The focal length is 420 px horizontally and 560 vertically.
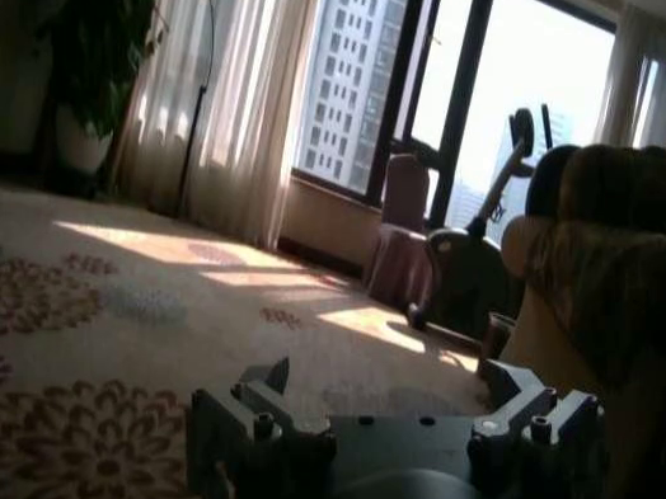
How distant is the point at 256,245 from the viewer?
10.959ft

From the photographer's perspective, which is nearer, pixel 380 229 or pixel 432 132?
pixel 380 229

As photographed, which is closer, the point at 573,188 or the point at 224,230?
the point at 573,188

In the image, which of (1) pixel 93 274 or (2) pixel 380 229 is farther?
(2) pixel 380 229

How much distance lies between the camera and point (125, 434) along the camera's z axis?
2.977ft

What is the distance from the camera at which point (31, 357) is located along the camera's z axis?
3.461 ft

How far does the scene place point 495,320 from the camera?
6.637 feet

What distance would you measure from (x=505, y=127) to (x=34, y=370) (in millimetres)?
3505

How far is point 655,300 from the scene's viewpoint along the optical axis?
921 mm

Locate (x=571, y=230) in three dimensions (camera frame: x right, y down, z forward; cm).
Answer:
(79.6, -4.8, 130.8)

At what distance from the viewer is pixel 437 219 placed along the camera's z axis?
3587mm

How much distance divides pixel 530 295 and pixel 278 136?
2.240 m

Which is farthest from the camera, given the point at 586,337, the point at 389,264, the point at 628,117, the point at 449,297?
the point at 628,117

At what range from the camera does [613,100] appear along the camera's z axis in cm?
328.9

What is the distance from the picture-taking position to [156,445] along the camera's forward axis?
90.9 centimetres

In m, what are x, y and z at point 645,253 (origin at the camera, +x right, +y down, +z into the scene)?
(0.788, 0.008, 0.973)

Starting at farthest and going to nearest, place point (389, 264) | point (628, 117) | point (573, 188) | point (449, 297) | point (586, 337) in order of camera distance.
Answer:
1. point (628, 117)
2. point (389, 264)
3. point (449, 297)
4. point (573, 188)
5. point (586, 337)

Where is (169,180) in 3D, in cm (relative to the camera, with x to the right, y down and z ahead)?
(-130.7, -42.0, 342.5)

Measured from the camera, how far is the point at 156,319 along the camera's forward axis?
1478 millimetres

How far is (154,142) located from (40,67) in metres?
0.784

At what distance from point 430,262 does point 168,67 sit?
2.362 metres

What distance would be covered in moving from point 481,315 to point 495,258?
300 mm

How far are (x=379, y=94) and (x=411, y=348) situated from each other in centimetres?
201.4
